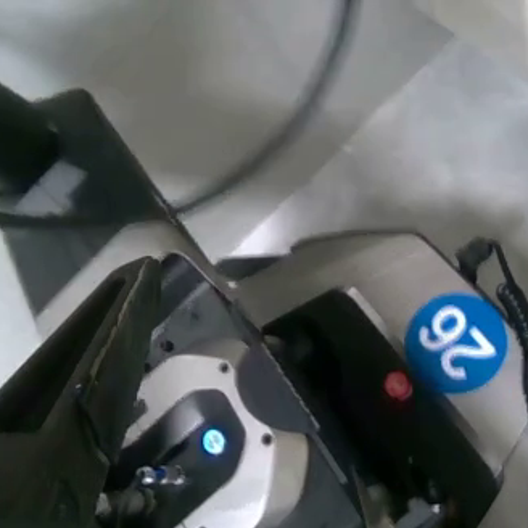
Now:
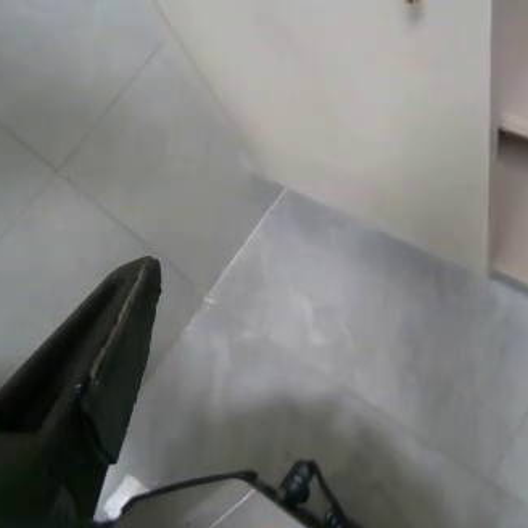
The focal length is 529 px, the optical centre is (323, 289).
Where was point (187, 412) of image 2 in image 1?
[329, 219]
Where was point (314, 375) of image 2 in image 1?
[465, 207]
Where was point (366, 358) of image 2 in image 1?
[527, 199]
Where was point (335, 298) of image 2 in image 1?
[510, 129]
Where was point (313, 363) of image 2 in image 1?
[466, 194]
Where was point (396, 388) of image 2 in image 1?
out of view
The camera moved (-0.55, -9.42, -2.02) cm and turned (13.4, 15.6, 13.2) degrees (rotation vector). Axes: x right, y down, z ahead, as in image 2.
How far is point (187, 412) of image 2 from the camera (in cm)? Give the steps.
In image 1: (329, 219)
Lens distortion: small
Without the rotation = (329, 219) rotated by (-13.4, -15.6, -13.2) degrees = (180, 360)
Parallax in y = 360 - 412 = -52 px
Pixels from centre = 360 - 289 = 71 px
Depth = (focal length * move down - pixels from centre * move ahead) / parallax = (529 * (-9.42) - 71 * (-2.02)) / (-52) = (-4983.18 - (-143.42)) / (-52) = -4839.76 / (-52) = 93.1 cm
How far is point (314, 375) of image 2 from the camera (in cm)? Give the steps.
In image 1: (465, 207)
Lens distortion: small
Without the rotation = (465, 207) rotated by (-13.4, -15.6, -13.2) degrees = (310, 319)
Parallax in y = 319 - 375 = -56 px
Pixels from centre = 319 - 289 = 30 px
Depth = (focal length * move down - pixels from centre * move ahead) / parallax = (529 * (-9.42) - 30 * (-2.02)) / (-56) = (-4983.18 - (-60.6)) / (-56) = -4922.58 / (-56) = 87.9 cm
